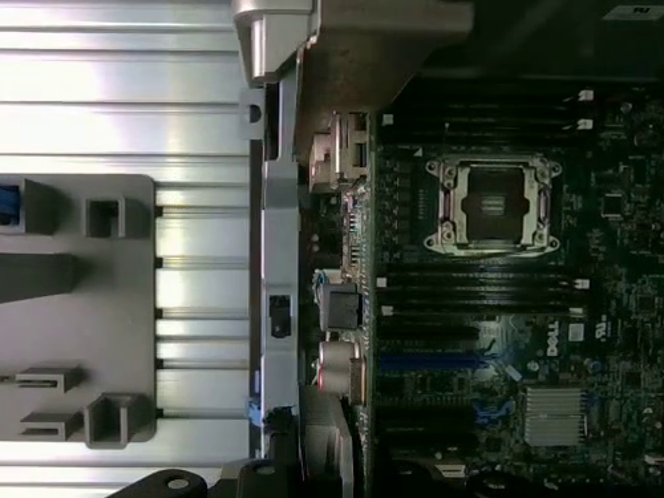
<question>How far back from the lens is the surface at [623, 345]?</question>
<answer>40.7 cm.</answer>
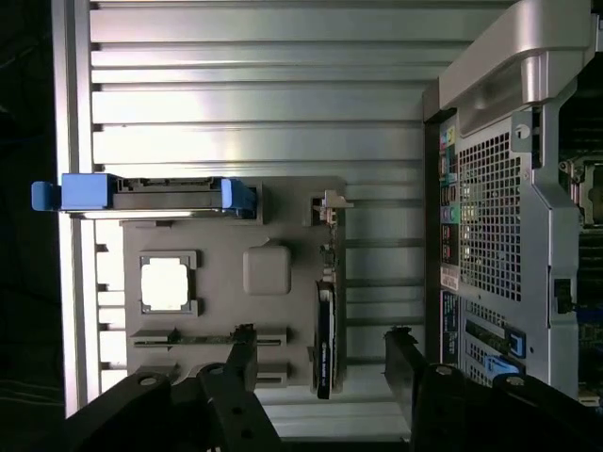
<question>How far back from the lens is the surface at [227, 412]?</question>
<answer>8.2 cm.</answer>
